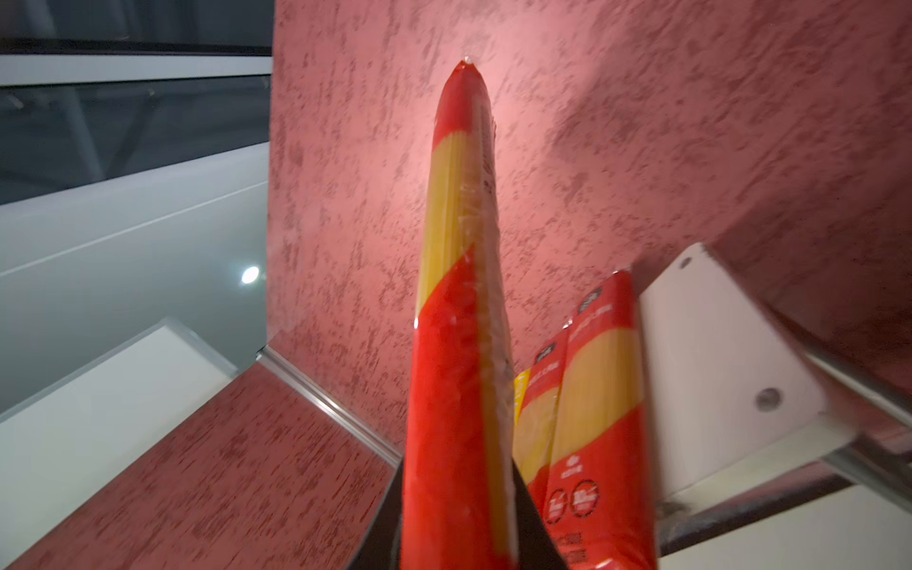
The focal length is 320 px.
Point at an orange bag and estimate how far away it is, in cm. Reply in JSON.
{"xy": [600, 519], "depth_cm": 17.7}
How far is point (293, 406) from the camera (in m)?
0.91
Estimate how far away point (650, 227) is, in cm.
38.4
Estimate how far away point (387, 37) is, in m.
0.40
